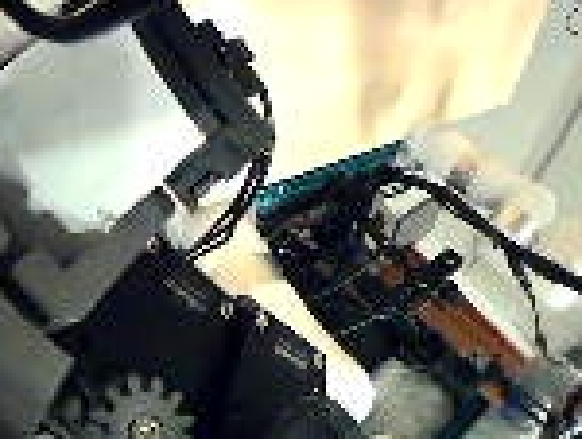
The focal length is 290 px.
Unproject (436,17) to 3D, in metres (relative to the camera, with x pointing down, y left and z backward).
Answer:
(-0.267, -0.194, -0.302)

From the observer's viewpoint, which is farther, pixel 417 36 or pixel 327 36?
pixel 417 36

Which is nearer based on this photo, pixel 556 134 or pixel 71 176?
pixel 71 176

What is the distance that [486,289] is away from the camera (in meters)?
1.50

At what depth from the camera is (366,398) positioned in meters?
0.27

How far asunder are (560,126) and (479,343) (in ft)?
3.90

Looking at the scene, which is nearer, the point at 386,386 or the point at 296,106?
the point at 296,106

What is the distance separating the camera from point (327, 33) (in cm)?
25.8

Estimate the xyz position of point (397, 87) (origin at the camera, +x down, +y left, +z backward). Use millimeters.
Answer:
(-185, -151, -372)

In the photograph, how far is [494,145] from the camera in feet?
3.66

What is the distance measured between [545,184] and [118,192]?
4.773ft

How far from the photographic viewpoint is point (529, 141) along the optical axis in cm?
96.6

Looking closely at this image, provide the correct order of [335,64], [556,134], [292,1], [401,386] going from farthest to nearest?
[556,134]
[401,386]
[335,64]
[292,1]

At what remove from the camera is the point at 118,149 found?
0.814 ft

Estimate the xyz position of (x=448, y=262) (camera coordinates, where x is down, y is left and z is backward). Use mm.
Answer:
(76, -239, -425)

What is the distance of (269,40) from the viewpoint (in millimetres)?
238

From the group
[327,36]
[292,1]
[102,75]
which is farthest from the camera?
[327,36]

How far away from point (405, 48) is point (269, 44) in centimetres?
19.9

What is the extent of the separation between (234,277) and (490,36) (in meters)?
0.57

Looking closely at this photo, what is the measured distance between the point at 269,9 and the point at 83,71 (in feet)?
0.54

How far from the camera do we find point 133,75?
20.6cm

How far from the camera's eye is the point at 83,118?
210mm

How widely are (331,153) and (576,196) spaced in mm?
1228
